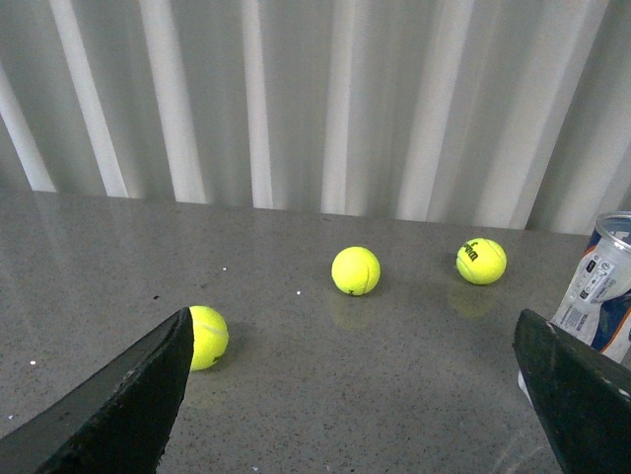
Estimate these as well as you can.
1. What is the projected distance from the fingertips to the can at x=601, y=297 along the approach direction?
About 7.0 inches
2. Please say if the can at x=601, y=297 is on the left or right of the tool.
Right
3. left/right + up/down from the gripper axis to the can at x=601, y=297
Right 9.0 inches and down 5.1 inches
